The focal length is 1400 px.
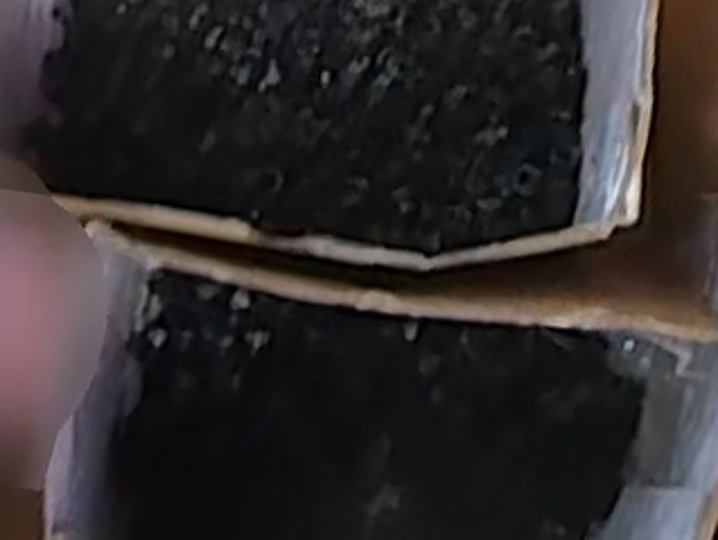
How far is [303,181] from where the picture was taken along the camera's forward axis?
0.462 meters

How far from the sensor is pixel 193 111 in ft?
1.541

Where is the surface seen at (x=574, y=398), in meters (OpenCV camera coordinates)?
(0.074, 0.044, 0.497)

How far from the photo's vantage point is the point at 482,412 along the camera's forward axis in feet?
1.582

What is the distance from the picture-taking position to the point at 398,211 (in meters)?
0.462

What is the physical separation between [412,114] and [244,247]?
9.7cm

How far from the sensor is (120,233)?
1.312ft

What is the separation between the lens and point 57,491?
1.320 feet

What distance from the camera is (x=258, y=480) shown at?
1.562ft

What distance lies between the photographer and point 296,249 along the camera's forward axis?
0.411m

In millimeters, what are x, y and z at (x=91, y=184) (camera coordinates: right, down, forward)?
(-89, -28, 457)

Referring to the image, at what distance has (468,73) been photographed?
1.575ft

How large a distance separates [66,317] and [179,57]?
98 mm

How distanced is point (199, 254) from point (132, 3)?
12.7 centimetres

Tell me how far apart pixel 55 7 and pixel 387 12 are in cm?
12.0

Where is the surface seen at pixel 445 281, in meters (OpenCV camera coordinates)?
(0.025, 0.003, 0.407)
